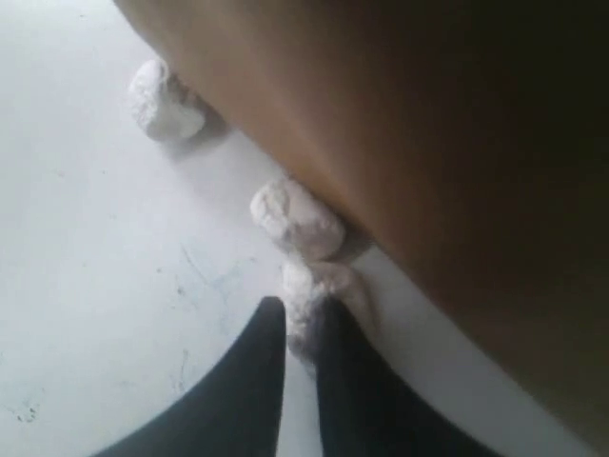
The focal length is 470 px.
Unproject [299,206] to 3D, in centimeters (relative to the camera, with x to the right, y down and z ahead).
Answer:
(0.3, -0.1, 13.0)

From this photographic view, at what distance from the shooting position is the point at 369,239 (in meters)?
0.136

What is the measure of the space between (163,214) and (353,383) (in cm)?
9.4

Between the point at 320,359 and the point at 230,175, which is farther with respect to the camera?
the point at 230,175

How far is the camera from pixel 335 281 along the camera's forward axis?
0.127 metres

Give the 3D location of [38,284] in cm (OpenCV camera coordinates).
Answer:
(-8.1, 2.3, 15.4)

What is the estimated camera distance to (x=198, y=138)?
157mm

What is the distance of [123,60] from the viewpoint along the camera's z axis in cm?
17.3

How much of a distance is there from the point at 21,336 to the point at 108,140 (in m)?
0.069

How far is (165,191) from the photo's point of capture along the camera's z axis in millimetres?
154

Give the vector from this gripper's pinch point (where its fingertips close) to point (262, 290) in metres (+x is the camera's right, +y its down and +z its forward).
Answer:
(-0.008, -0.008, 0.018)

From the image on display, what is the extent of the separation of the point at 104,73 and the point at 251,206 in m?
0.083

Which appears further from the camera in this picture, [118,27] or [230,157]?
[118,27]

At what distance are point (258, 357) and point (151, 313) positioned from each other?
0.068 meters

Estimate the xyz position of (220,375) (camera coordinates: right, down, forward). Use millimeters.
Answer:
(-12, 28, 80)

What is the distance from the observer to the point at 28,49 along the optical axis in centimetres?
18.4

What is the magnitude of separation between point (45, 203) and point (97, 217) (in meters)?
0.021

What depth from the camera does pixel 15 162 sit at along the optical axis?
0.556 feet

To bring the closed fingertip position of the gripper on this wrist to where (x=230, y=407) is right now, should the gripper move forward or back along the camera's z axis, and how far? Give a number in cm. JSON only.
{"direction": "back", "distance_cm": 5.0}

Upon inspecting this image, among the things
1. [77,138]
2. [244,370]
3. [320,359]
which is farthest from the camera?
[77,138]

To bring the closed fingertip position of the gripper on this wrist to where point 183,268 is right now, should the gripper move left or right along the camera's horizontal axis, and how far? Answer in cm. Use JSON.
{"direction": "left", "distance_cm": 3.2}

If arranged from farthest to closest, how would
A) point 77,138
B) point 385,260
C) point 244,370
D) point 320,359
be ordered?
point 77,138 → point 385,260 → point 320,359 → point 244,370

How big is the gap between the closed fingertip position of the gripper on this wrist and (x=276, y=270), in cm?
2.4

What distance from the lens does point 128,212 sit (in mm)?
155

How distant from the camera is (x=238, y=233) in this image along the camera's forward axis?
0.476 ft

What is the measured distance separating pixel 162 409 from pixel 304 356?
0.045 meters

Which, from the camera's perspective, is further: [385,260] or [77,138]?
[77,138]
